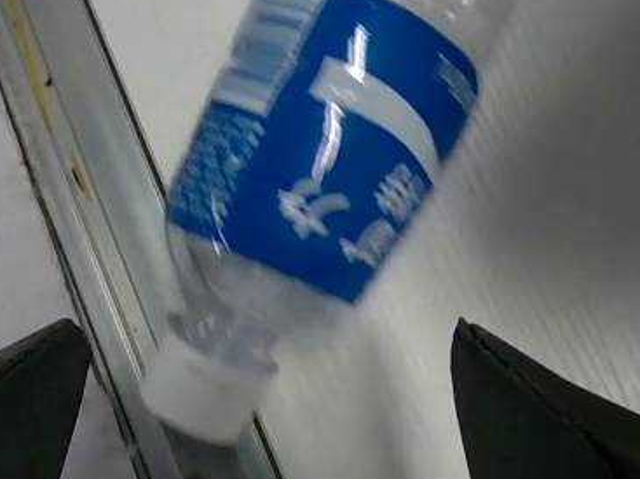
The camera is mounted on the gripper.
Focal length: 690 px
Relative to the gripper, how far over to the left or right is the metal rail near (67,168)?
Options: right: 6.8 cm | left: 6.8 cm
left: 6.8 cm
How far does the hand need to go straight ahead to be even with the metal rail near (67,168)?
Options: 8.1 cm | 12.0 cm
8.1 cm
